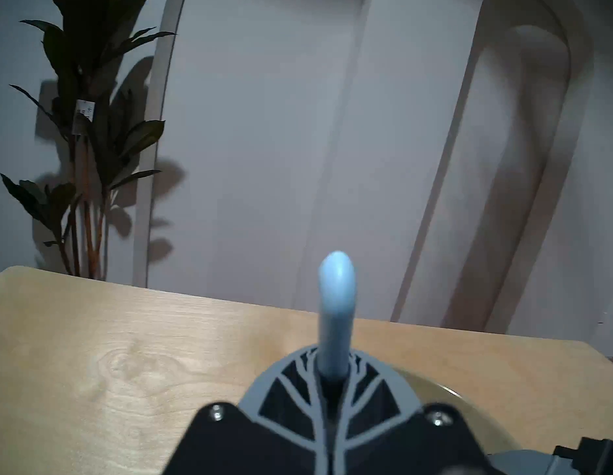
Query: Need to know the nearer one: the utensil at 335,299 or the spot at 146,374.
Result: utensil at 335,299
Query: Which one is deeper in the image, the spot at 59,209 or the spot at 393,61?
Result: spot at 393,61
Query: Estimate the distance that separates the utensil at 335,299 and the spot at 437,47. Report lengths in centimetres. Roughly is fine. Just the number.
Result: 160
